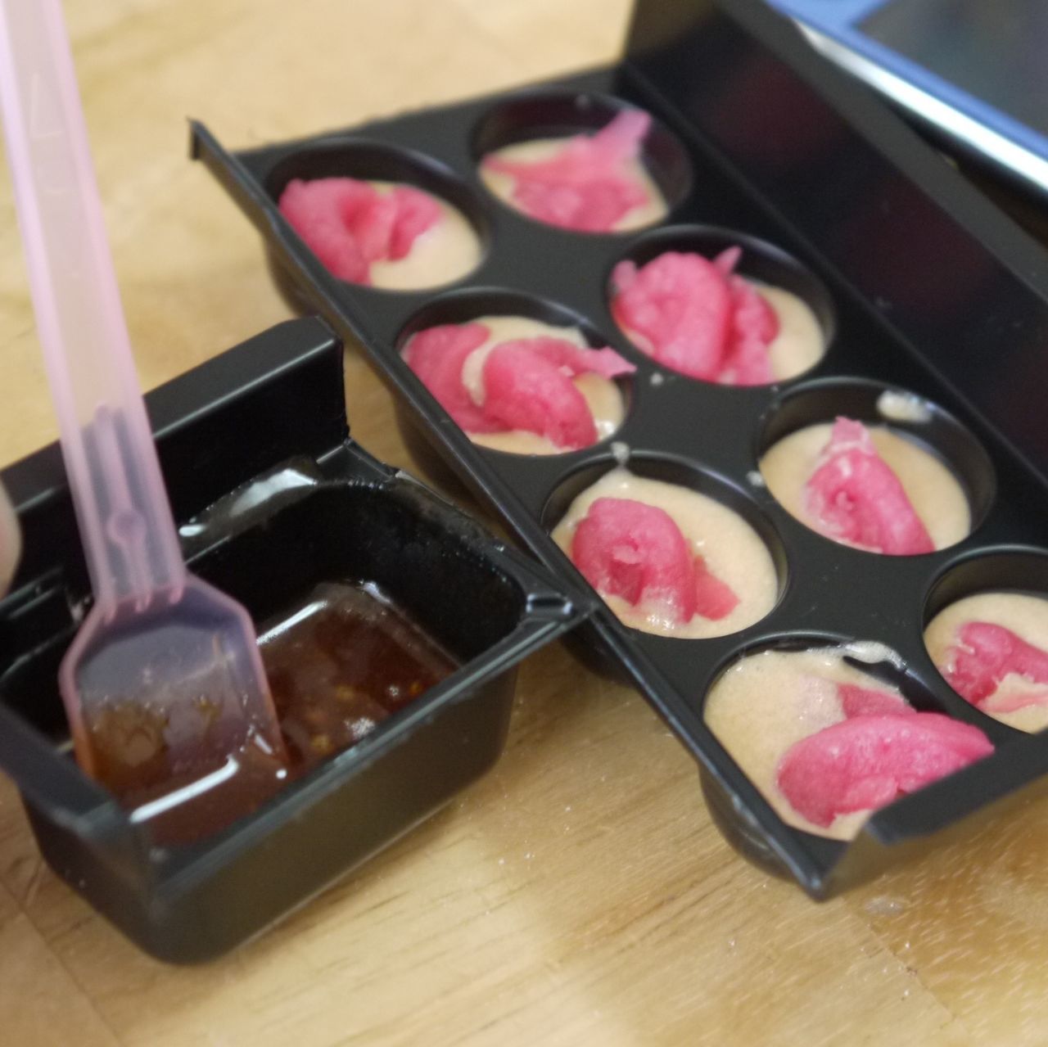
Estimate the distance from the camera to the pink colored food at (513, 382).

20.3 cm

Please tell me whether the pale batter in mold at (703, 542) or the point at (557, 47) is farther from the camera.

the point at (557, 47)

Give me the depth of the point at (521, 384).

20.3 cm

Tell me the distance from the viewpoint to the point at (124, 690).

17.0 cm

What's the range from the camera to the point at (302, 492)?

18.4 cm

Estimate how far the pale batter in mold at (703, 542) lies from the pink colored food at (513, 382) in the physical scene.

2.5 cm

